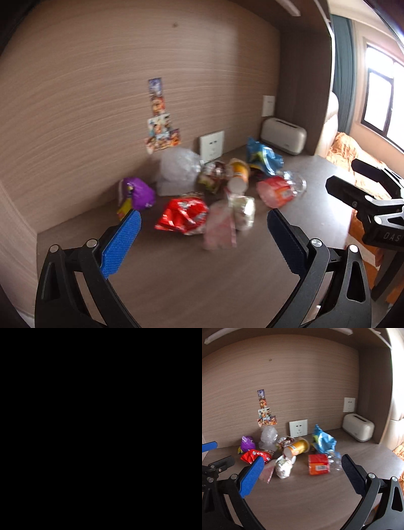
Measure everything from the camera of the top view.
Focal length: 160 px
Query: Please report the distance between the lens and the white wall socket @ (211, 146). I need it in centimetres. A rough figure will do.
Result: 43 cm
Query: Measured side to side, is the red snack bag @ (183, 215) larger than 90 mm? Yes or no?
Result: no
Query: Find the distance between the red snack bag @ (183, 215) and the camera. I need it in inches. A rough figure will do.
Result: 9 in
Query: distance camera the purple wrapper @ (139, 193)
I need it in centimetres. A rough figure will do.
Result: 25 cm
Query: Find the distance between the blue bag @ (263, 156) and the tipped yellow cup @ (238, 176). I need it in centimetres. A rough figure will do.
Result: 10 cm
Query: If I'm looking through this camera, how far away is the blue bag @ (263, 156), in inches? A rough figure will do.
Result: 13 in
